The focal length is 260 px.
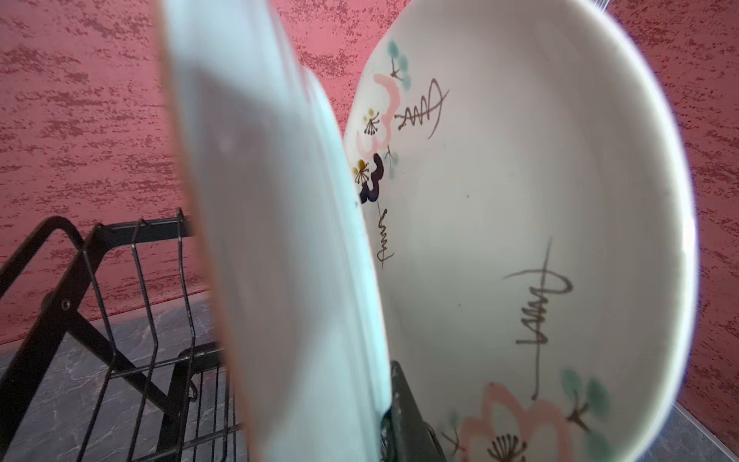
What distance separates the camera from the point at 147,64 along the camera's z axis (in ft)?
0.828

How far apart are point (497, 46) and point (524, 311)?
3.07 inches

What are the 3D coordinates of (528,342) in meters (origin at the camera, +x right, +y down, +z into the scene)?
(0.053, 0.035, 0.085)

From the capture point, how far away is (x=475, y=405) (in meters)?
0.101

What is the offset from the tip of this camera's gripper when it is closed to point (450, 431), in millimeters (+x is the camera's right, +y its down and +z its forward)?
(35, 27, 12)

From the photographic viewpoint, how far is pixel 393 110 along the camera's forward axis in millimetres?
147

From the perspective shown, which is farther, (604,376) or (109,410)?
(109,410)

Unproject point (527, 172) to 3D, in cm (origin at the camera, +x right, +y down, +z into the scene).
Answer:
(4.9, -1.6, 7.9)

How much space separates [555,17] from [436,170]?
0.225ft

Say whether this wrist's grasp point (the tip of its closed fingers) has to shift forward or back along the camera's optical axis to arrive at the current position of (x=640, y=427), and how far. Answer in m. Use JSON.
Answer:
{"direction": "back", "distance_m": 0.038}

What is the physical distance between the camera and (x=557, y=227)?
0.240 ft

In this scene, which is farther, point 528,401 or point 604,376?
point 528,401

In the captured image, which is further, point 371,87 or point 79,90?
point 79,90

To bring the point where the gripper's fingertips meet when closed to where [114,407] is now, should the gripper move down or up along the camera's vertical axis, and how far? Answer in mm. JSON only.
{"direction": "down", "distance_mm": 147}

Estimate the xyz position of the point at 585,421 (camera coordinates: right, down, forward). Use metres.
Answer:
(0.057, 0.047, 0.067)

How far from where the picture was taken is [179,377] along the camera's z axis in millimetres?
285

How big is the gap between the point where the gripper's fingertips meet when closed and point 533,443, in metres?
0.055

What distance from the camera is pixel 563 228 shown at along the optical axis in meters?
0.071

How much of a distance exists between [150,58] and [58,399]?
0.382 meters

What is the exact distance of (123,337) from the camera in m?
0.367

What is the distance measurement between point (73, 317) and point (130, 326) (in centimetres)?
29.9

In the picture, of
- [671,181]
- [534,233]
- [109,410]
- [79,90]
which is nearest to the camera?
[671,181]

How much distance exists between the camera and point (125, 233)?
0.182 meters

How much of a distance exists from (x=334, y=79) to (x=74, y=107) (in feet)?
0.863

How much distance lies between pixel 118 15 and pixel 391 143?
27.4cm

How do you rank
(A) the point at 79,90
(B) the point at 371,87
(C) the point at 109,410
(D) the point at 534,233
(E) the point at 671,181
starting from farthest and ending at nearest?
(C) the point at 109,410
(A) the point at 79,90
(B) the point at 371,87
(D) the point at 534,233
(E) the point at 671,181

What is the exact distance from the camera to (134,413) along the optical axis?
30.6 centimetres
